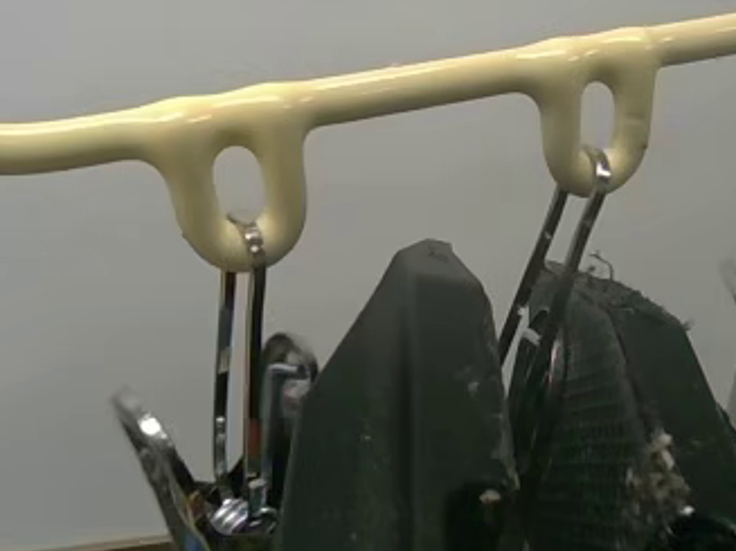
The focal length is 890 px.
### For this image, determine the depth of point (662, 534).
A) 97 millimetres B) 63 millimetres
B

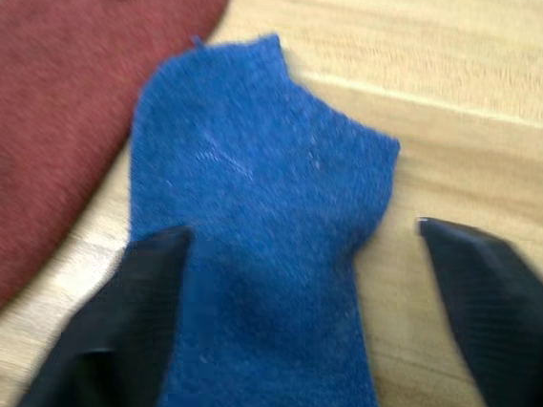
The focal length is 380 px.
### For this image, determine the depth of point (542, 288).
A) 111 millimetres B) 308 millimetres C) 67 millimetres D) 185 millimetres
C

